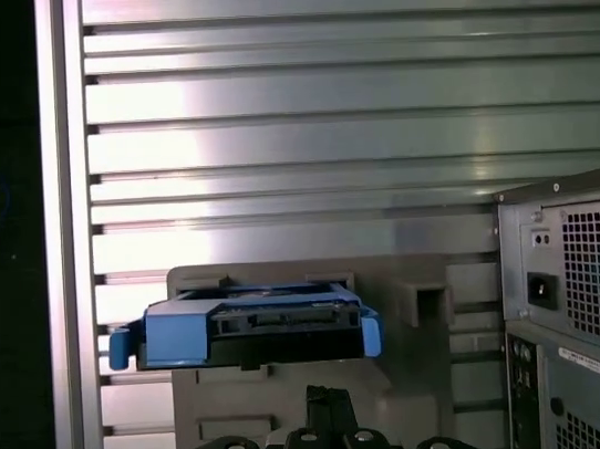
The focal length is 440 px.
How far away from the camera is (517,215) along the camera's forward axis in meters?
0.337

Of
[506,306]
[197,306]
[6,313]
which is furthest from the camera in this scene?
[6,313]

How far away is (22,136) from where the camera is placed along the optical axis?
1122mm

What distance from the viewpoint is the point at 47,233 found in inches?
13.51

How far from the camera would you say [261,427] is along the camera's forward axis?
32.4cm

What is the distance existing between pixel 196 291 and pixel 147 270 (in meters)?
0.070

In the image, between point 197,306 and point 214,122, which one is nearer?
point 197,306

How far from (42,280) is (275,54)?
3.363 ft

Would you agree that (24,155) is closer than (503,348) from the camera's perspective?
No

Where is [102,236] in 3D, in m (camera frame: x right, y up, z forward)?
(-0.156, -0.009, 0.345)

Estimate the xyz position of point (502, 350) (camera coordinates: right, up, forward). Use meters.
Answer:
(0.162, -0.101, 0.347)

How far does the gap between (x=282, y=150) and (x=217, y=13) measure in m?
0.122

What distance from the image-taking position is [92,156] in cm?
34.7

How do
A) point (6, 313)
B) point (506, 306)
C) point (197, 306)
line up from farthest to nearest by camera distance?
point (6, 313) > point (506, 306) > point (197, 306)

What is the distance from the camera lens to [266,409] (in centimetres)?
33.4

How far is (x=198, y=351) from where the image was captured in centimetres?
18.5

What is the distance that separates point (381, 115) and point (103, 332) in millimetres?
281

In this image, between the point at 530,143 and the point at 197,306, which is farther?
the point at 530,143

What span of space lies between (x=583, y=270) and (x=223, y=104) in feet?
0.915

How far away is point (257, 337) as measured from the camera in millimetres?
190

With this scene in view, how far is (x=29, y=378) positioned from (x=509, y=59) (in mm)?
1248

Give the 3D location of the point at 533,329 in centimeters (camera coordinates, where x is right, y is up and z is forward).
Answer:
(16.8, -7.5, 31.0)

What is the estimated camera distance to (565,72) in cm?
35.8
